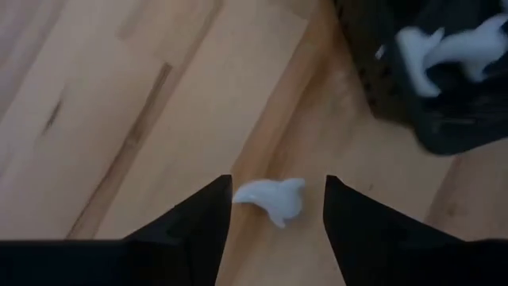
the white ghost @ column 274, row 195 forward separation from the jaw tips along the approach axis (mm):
6
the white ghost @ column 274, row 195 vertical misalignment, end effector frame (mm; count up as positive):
-6
